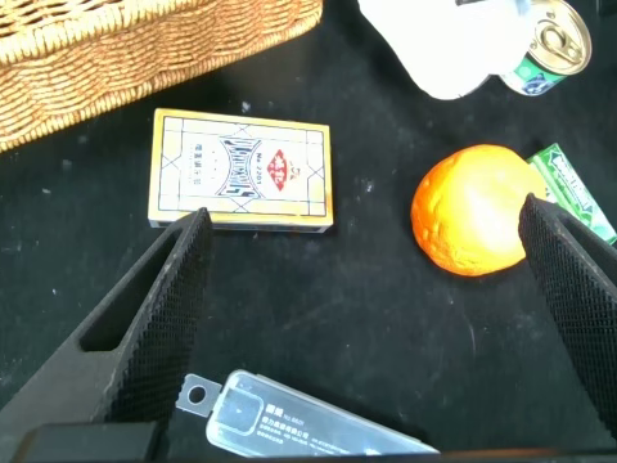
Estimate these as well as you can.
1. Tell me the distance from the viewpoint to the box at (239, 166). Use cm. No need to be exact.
22
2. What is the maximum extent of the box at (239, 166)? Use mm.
95
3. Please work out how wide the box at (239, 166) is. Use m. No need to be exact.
0.06
